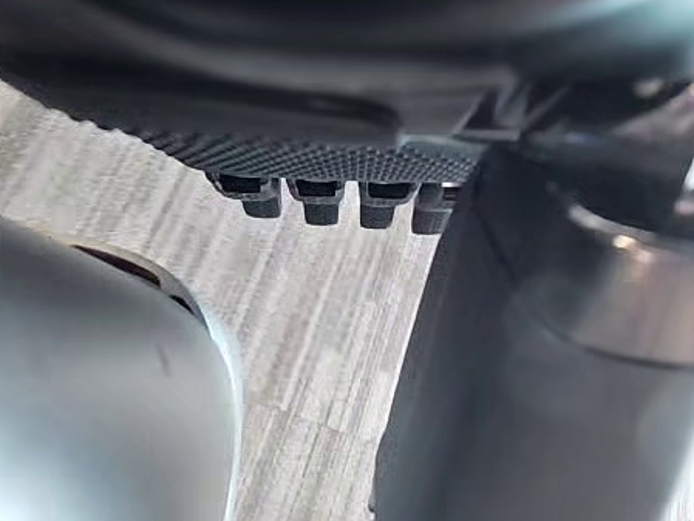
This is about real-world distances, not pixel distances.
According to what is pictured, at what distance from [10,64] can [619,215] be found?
0.070 metres

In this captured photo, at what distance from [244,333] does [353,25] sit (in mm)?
598

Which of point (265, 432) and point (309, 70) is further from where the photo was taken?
point (265, 432)

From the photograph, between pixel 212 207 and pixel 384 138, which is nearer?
pixel 384 138

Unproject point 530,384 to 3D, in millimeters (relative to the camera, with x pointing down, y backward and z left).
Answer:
(13, -46, -19)

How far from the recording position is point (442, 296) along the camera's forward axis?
0.058 m

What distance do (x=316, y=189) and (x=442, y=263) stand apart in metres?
0.076

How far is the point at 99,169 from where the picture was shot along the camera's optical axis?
55.3 cm

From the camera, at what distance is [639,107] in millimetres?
45

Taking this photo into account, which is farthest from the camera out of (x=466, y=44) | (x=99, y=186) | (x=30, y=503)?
(x=99, y=186)

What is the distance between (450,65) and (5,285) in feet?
0.508

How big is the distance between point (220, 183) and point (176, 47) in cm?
6.7

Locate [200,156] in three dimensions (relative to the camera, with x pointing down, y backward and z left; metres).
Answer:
(-0.019, -0.089, 0.028)

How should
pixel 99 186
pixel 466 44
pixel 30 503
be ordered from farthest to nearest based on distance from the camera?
pixel 99 186, pixel 30 503, pixel 466 44

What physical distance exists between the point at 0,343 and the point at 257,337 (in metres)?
0.517

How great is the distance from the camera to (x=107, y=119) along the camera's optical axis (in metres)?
0.065

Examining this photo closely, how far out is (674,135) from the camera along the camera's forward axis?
4.6 centimetres

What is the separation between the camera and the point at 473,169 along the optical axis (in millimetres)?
62

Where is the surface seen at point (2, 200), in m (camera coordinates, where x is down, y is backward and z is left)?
(-0.063, -0.508, 0.367)

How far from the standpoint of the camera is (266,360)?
2.042ft

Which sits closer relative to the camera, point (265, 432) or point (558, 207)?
point (558, 207)

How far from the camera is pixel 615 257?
0.043 m

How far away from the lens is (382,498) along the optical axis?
2.67 inches
